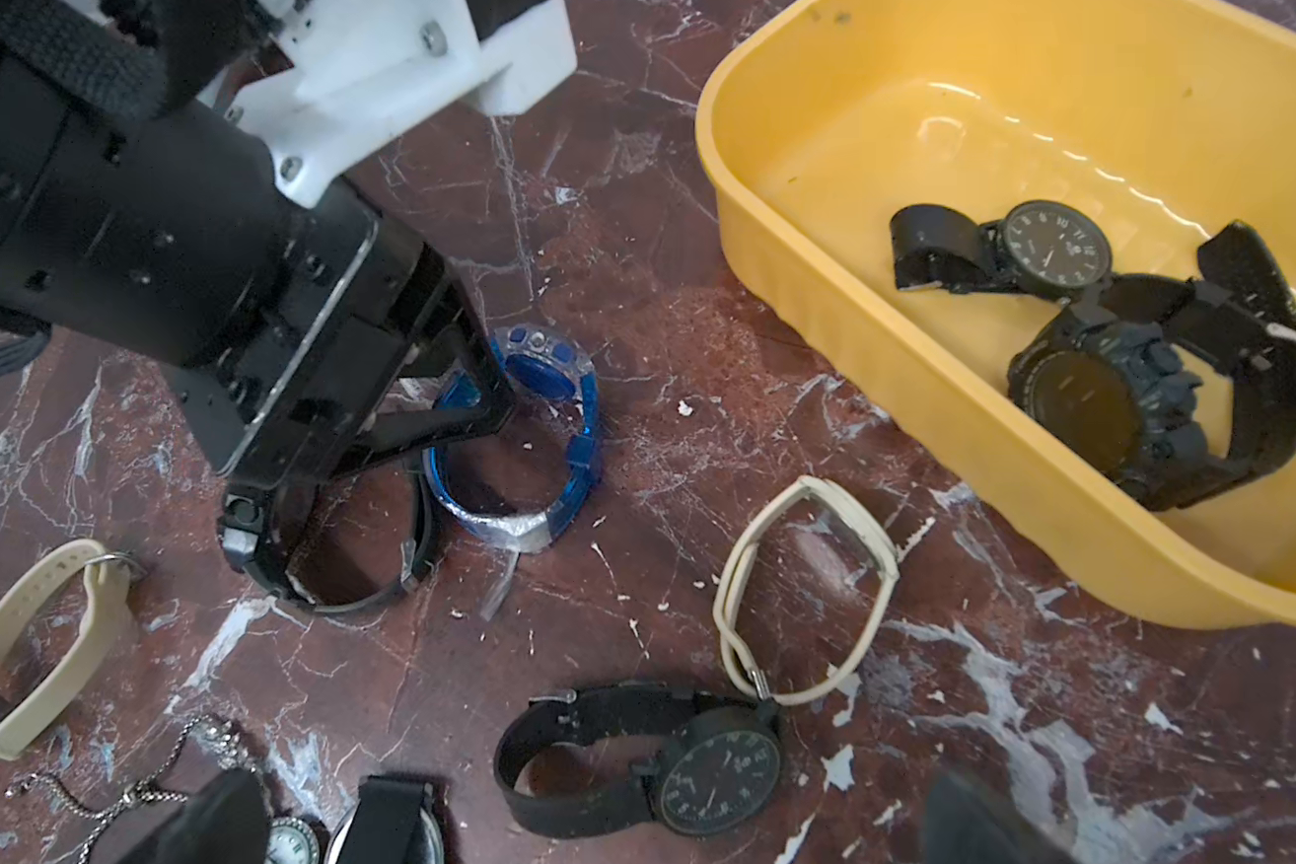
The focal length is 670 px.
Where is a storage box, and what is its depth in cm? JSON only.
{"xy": [943, 8], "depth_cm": 28.4}
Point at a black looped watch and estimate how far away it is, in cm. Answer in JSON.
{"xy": [327, 560], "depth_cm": 26.5}
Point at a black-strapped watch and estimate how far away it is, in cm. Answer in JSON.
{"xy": [390, 858], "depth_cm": 20.1}
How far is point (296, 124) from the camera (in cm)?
16.0
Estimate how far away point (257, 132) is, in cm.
16.0
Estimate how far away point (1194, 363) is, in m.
0.237
